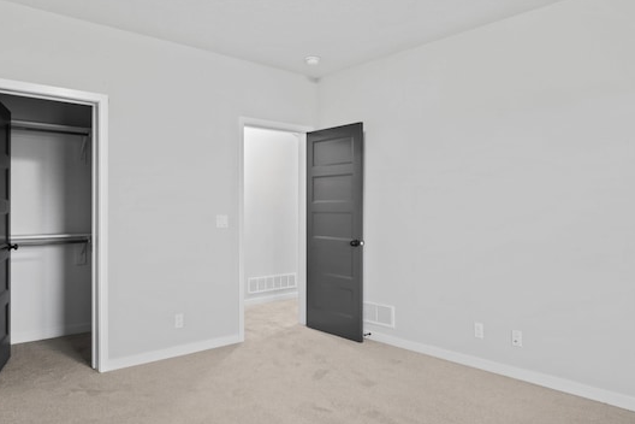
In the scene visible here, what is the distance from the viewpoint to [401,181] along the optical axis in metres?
4.29

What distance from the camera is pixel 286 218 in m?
6.55

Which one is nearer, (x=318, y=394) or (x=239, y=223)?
(x=318, y=394)

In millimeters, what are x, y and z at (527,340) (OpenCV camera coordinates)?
(1507, 919, 3443)

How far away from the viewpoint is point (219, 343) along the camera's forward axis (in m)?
4.29

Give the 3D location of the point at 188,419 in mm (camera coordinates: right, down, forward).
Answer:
(-759, 1215, 2795)

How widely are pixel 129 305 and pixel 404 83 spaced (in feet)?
9.88

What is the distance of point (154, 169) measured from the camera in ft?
12.8

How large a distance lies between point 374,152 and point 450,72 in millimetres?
1007

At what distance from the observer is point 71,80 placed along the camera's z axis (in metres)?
3.48

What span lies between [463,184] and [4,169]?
144 inches

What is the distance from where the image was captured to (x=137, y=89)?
12.5ft

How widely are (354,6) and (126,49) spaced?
1853 mm

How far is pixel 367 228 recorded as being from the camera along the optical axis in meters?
4.58

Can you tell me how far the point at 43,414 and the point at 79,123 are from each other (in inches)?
115

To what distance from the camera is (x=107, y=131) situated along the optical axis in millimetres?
3650

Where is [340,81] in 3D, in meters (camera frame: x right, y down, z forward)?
(0.24, -1.34, 4.84)

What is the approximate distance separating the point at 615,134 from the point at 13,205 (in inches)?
201

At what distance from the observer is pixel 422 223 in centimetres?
412

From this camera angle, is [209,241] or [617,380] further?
[209,241]

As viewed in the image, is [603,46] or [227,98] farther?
[227,98]
